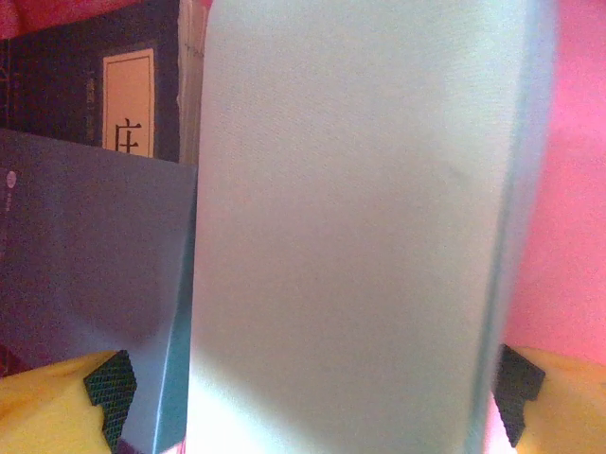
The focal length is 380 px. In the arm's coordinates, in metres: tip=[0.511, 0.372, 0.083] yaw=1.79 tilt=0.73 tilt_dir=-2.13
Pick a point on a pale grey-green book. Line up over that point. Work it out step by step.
Pale grey-green book: at (350, 218)
Where the gripper would land: (310, 368)
Gap right in the picture ≈ 0.012 m
Gap up in the picture ≈ 0.037 m
Picture right, in the arm's axes = (cos(yaw), sin(yaw)) = (cos(1.79), sin(1.79)) = (-0.217, 0.976)
Picture up, in the arm's axes = (-sin(yaw), cos(yaw)) = (-0.976, -0.217)
Move = gap right · picture right + gap up · picture up = 0.012 · (-0.217, 0.976) + 0.037 · (-0.976, -0.217) = (-0.039, 0.004) m
Target = tip + move = (0.511, 0.372) + (-0.039, 0.004) = (0.472, 0.376) m
Distance to move = √((-0.039)² + 0.004²) = 0.039 m
Already lined up (within 0.02 m)? 0.039 ≥ 0.02, so no
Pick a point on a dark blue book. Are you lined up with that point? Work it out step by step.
Dark blue book: at (85, 255)
Where the gripper would land: (310, 368)
Gap right in the picture ≈ -0.091 m
Gap up in the picture ≈ 0.027 m
Picture right, in the arm's axes = (cos(yaw), sin(yaw)) = (cos(1.79), sin(1.79)) = (-0.217, 0.976)
Picture up, in the arm's axes = (-sin(yaw), cos(yaw)) = (-0.976, -0.217)
Move = gap right · picture right + gap up · picture up = -0.091 · (-0.217, 0.976) + 0.027 · (-0.976, -0.217) = (-0.007, -0.095) m
Target = tip + move = (0.511, 0.372) + (-0.007, -0.095) = (0.504, 0.277) m
Distance to move = √((-0.007)² + (-0.095)²) = 0.095 m
Lined up (within 0.02 m)? 0.095 ≥ 0.02, so no
